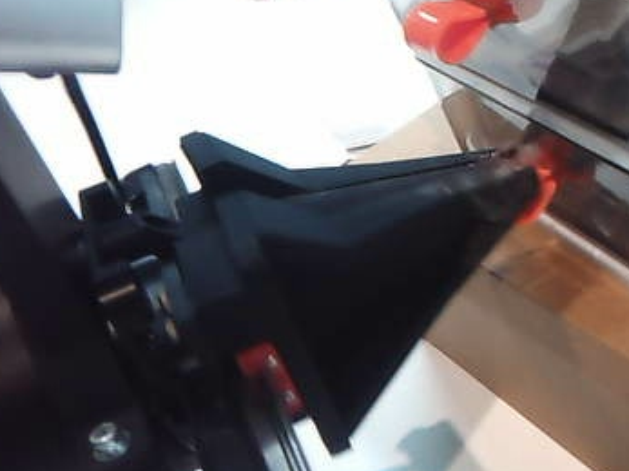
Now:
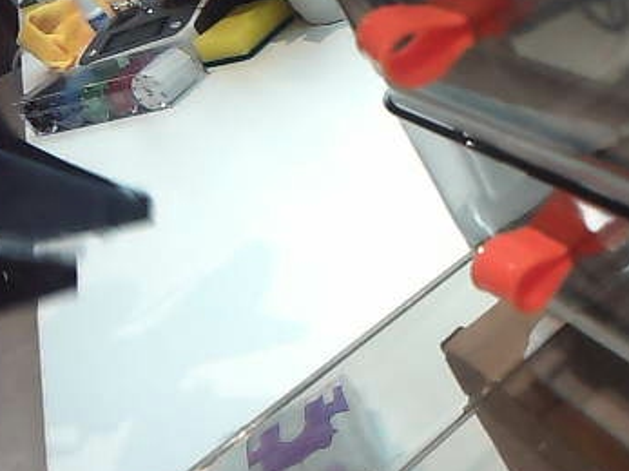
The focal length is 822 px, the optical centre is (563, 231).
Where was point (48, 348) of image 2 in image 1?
out of view
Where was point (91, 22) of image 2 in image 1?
out of view
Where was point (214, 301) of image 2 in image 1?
hidden
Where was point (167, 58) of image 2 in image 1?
out of view
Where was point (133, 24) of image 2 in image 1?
out of view
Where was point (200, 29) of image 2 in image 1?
out of view
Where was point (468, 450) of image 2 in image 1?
hidden
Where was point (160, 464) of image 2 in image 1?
out of view
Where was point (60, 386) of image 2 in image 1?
out of view
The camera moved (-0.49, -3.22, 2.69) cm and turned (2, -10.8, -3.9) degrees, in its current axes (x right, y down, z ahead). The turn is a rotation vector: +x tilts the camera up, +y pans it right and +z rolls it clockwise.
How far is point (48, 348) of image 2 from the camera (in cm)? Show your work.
Same point in image 1: out of view, so can't triangulate
Depth ≈ 55.2 cm
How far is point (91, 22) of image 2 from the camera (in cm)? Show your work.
Same point in image 1: out of view, so can't triangulate
Depth ≈ 113.0 cm
